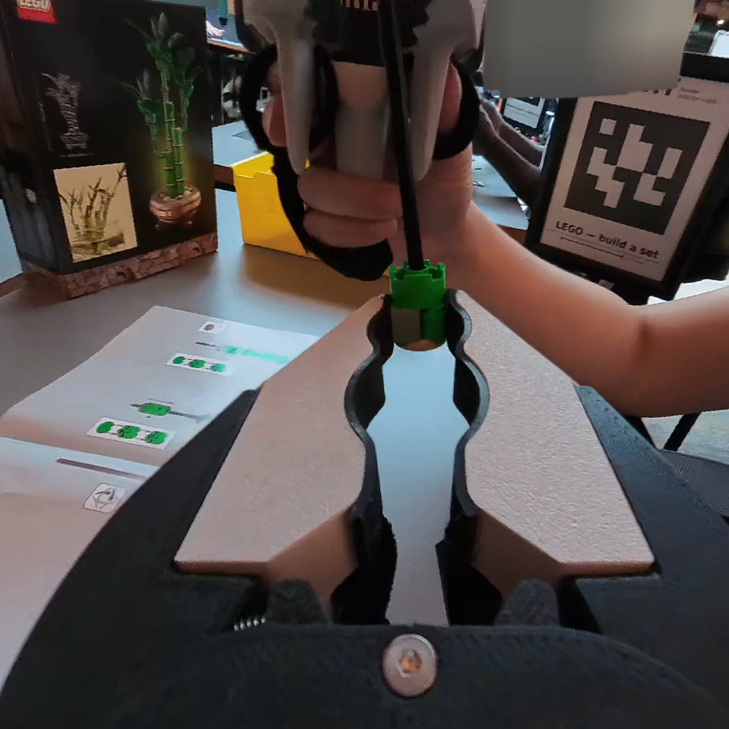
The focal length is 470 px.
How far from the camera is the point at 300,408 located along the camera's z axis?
9.3 cm

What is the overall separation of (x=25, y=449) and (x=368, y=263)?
0.769 ft

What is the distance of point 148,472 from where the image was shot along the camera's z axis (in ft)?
1.021

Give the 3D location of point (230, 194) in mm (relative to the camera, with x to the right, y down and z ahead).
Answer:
(-220, -294, 817)

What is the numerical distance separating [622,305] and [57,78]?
19.00 inches

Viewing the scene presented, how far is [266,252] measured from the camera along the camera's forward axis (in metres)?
0.637

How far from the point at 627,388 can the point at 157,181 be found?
0.494 meters

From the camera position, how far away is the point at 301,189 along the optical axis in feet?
0.750

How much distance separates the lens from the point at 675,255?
24.10 inches

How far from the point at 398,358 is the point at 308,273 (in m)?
0.204

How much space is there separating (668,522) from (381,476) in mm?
284

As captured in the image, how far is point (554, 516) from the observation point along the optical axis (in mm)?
68

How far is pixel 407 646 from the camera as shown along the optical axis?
2.12 inches

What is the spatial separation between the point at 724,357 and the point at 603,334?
8.4 cm

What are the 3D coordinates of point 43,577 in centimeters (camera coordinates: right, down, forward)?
(-15.5, 10.4, 26.1)

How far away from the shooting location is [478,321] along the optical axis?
0.113 metres

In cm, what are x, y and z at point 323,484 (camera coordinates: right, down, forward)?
(-0.6, 1.9, 7.8)

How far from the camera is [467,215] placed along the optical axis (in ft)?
0.872
